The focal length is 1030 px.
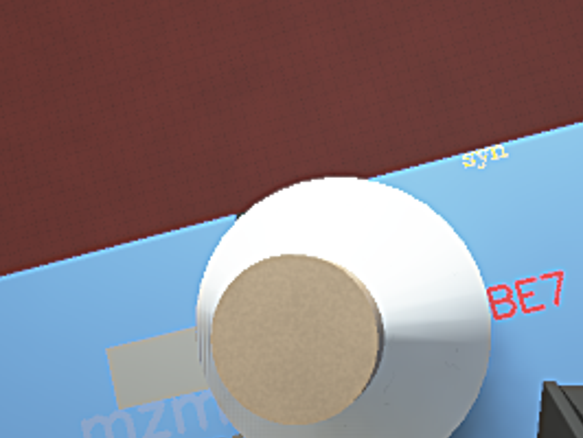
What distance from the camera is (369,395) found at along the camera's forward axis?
0.209m

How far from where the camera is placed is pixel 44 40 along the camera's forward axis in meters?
1.426

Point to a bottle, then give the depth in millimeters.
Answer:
(332, 329), 183 millimeters

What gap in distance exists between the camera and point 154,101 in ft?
4.564

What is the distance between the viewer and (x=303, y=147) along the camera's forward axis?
4.433 feet
